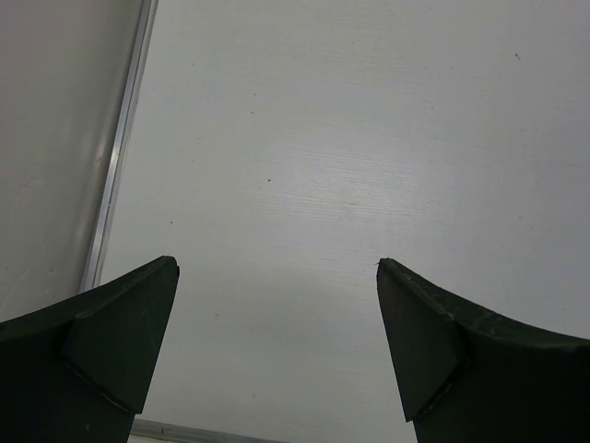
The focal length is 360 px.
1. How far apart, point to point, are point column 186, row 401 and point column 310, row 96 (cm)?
41 cm
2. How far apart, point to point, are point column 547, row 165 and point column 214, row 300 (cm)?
46 cm
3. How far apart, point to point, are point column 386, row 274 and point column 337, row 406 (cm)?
35 cm
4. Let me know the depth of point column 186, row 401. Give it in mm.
431 mm
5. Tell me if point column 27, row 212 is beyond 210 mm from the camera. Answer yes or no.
yes
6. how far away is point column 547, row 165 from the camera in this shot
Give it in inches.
18 in
